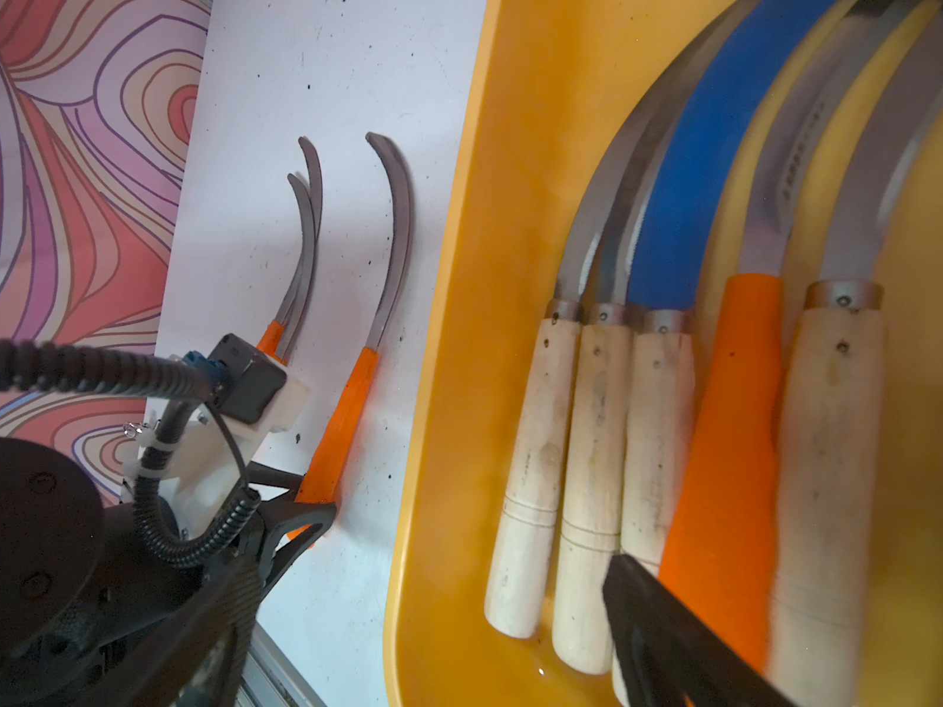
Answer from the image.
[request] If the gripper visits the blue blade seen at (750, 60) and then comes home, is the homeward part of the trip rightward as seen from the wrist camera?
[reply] No.
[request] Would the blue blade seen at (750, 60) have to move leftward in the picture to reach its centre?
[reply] Yes.
